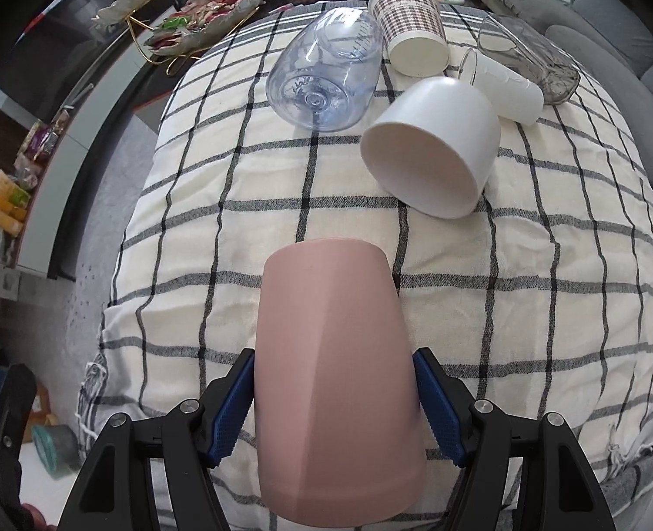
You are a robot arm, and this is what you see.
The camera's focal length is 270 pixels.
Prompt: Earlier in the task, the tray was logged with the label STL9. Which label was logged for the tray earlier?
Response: The tray was logged with the label STL9.

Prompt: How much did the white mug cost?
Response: Can't tell from the photo

Prompt: is pixel <473, 188> closer than 2 in to the camera
Answer yes or no.
Response: no

Prompt: Distance of pixel <393, 381> from the lens, in inches? Roughly is fine.
Response: 3 in

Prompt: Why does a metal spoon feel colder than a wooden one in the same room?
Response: Metal conducts heat away from your hand faster than wood does.

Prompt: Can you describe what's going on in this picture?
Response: A black gripper with blue pads is positioned around a pink cup-like object on a checked cloth, with several other cups and clear containers lying at the far side.

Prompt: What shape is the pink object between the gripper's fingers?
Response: A tapered, rounded cylinder

Prompt: How far back from the lens is the matte pink plastic cup at <336, 371>, in inches? Roughly is fine.
Response: 3 in

Prompt: What depth does the camera see the checked cloth at <549, 289> at, in inches? Roughly is fine.
Response: 5 in

